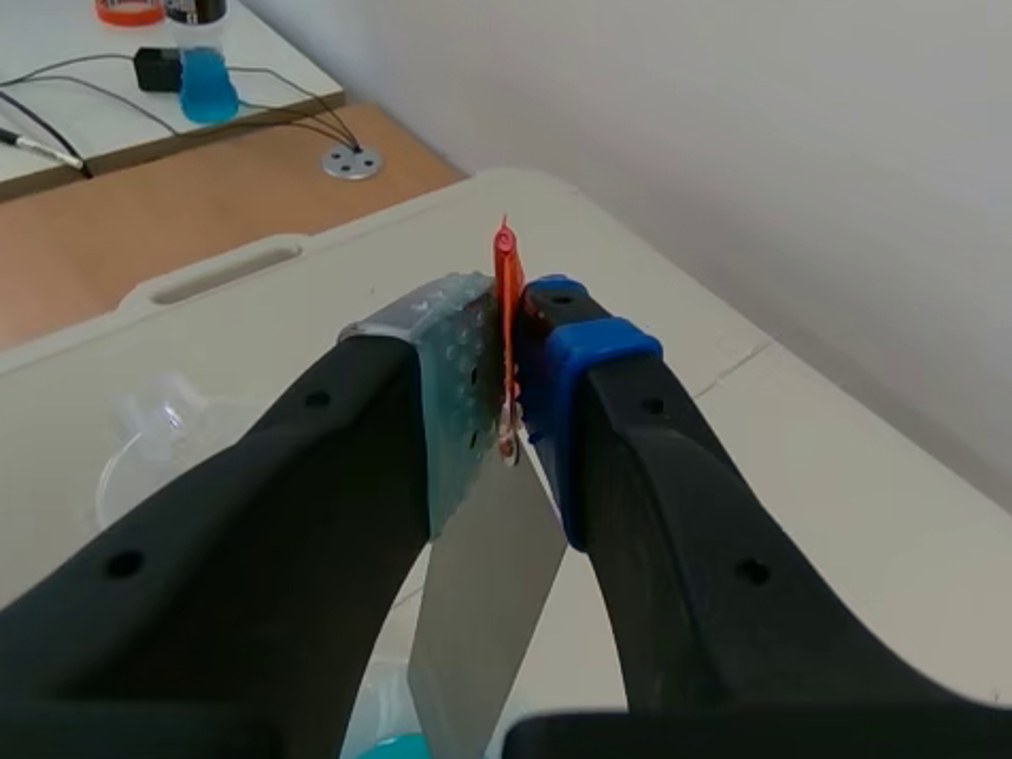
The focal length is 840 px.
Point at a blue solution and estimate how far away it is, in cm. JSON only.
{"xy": [207, 90], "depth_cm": 103.8}
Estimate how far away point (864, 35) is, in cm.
60.4
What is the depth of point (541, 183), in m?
0.692
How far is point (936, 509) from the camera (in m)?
0.504
